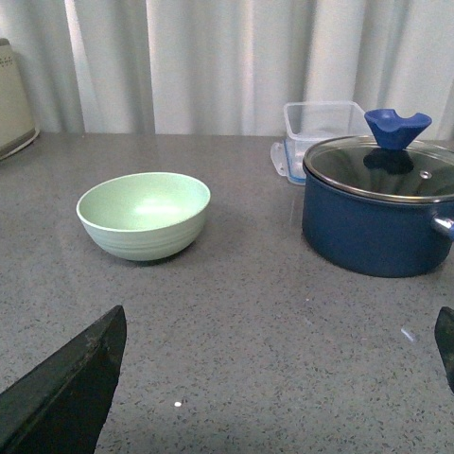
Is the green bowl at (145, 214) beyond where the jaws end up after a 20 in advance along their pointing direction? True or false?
false
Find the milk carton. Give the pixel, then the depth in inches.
no milk carton in this image
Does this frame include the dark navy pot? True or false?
true
